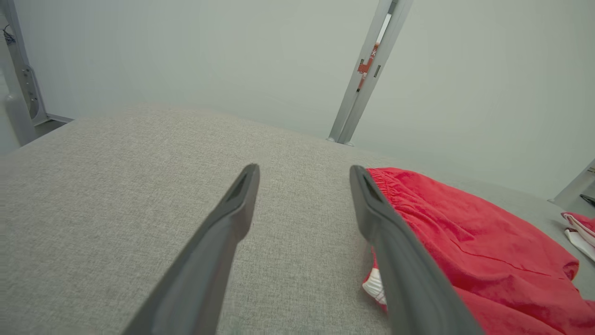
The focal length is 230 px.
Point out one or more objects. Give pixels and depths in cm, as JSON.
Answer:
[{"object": "small orange-red tag", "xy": [366, 67], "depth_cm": 65.9}]

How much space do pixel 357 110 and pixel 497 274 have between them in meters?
0.590

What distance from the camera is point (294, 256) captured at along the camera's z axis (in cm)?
21.3

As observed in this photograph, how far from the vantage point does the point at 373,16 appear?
1.935 feet

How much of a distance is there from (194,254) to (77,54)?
934 mm

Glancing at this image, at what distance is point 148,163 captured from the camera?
266 millimetres

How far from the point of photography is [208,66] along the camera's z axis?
0.669 metres

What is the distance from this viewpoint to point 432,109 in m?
0.716

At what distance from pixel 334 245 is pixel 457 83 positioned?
0.703m

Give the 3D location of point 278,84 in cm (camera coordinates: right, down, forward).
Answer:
(-5.5, -23.0, 69.3)

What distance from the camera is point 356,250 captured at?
0.235 m

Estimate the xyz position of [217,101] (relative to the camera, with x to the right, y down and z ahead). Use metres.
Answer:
(-0.253, -0.187, 0.725)

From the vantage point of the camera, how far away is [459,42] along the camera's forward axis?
61.5 cm

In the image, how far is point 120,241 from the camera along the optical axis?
0.603ft

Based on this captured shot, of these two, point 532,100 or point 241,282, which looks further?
point 532,100

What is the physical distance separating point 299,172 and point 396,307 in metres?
0.263

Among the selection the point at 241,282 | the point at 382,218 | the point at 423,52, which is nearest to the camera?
the point at 382,218

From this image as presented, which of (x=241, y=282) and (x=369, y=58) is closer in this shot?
(x=241, y=282)
